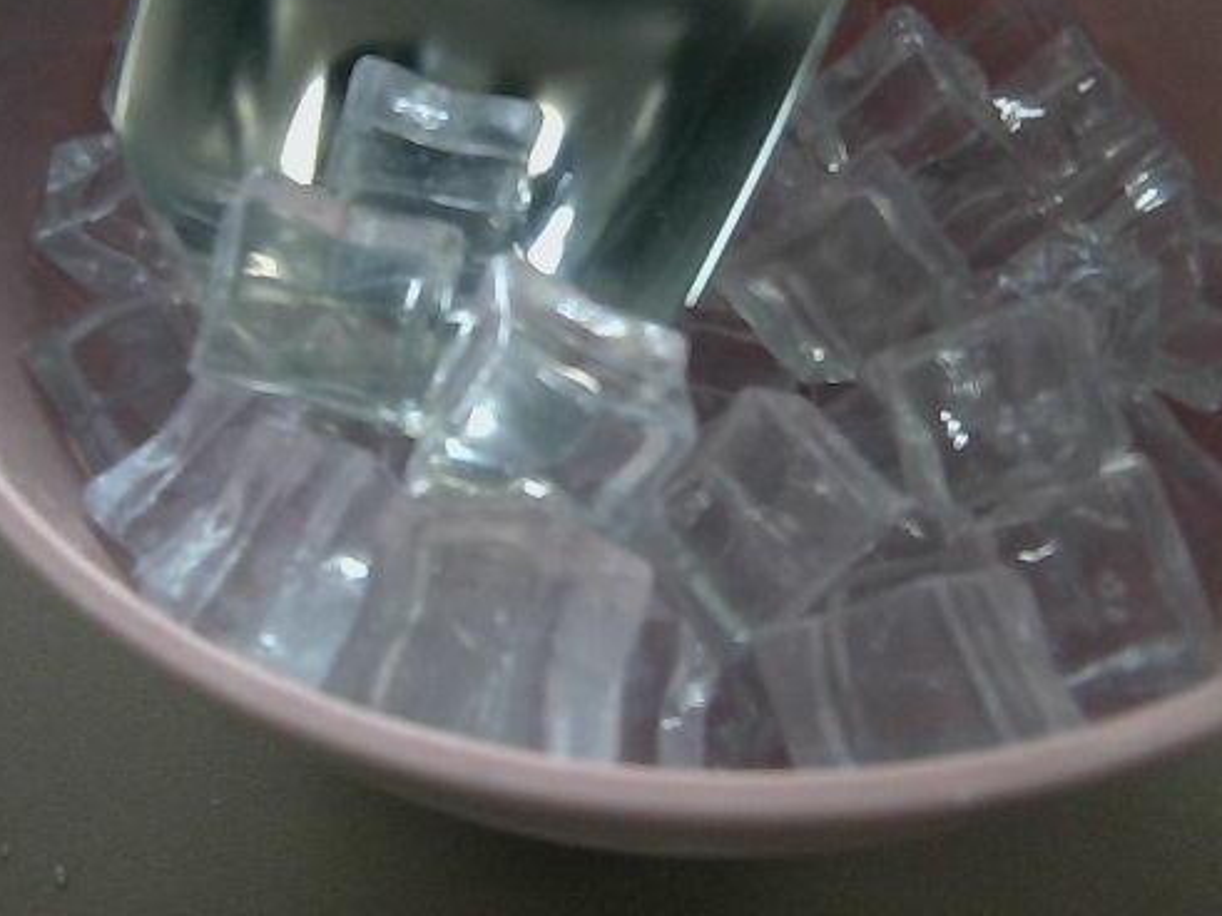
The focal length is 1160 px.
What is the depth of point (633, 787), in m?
0.100
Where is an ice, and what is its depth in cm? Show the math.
Location: (277, 332)
Endpoints: (212, 270), (445, 333)
Size in pixels = √((445 − 212)² + (333 − 270)²) = 241 px
Real size ≈ 3.4 cm
Depth = focal length × real size / size in pixels = 1160 × 3.4 / 241 = 16.4 cm
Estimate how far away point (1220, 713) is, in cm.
10.5
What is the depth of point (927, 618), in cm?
14.0
